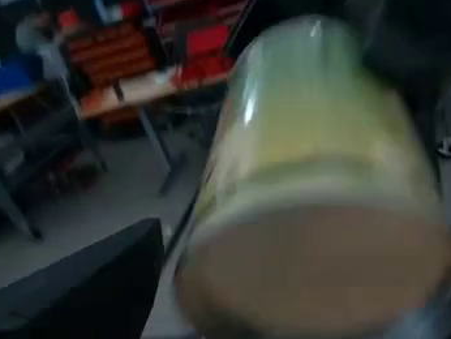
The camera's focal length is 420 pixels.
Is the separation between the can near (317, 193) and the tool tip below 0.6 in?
No.

